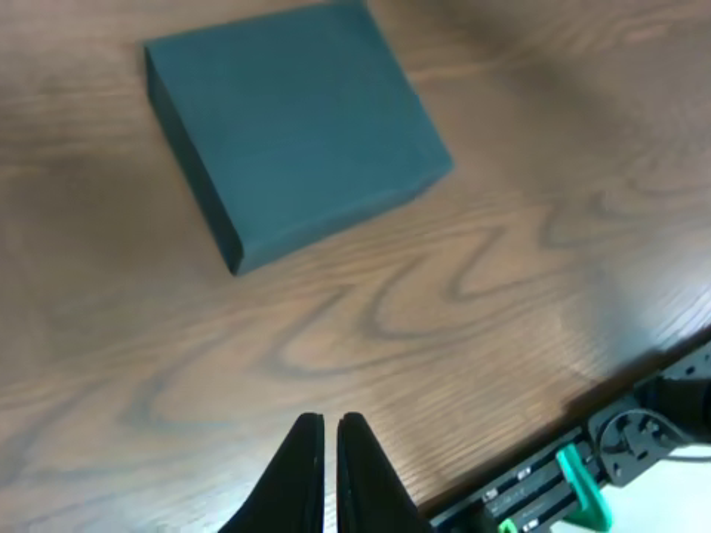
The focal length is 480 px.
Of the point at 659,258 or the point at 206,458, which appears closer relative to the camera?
the point at 206,458

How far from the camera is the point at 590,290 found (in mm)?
545

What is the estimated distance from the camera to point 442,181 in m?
0.515

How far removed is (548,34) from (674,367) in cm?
43.3

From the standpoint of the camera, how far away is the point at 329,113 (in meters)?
0.391

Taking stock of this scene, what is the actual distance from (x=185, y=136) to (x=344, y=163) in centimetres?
12.3

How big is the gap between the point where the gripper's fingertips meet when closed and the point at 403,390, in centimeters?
35.7

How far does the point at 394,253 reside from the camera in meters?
0.473

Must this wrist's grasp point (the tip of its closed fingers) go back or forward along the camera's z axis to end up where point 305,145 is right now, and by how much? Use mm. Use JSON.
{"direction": "forward", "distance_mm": 281}

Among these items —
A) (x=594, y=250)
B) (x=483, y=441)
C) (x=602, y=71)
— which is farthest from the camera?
(x=602, y=71)

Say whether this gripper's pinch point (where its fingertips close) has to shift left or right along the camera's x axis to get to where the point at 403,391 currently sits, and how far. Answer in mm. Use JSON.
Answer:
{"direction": "right", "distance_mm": 49}

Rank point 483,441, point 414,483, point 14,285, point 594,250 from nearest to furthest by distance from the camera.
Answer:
point 14,285 < point 414,483 < point 483,441 < point 594,250

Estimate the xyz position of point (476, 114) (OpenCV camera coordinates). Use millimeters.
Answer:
(137, -174, 558)

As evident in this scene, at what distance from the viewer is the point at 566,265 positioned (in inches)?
21.37

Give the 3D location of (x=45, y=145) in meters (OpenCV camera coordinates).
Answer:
(-0.261, -0.101, 0.387)

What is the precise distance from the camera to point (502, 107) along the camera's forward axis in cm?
57.5

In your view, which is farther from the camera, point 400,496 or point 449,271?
point 449,271

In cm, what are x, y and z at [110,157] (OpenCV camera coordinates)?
(-21.2, -9.4, 40.3)

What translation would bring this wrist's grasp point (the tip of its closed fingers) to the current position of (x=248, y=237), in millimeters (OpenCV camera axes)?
(-71, -54, 245)

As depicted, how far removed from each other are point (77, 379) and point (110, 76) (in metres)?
0.269

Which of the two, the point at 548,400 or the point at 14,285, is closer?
the point at 14,285

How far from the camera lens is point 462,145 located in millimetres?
538

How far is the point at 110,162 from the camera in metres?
0.401

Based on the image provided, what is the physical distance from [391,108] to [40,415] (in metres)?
0.366

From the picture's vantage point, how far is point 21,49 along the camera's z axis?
400 millimetres

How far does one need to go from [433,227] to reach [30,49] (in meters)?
0.406

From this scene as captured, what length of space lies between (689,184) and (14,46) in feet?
2.564
